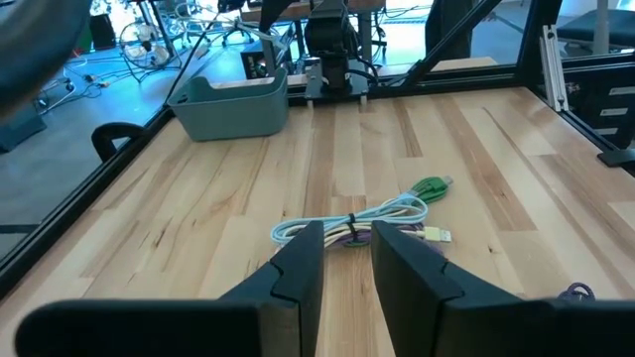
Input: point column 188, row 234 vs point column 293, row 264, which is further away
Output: Point column 188, row 234
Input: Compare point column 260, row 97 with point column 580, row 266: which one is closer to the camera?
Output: Point column 580, row 266
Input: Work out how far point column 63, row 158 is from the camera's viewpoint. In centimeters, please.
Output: About 267.8 cm
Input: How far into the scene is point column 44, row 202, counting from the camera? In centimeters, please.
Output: About 216.4 cm
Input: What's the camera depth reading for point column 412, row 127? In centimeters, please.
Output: About 55.3 cm
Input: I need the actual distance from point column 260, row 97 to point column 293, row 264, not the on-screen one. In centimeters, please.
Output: About 50.5 cm
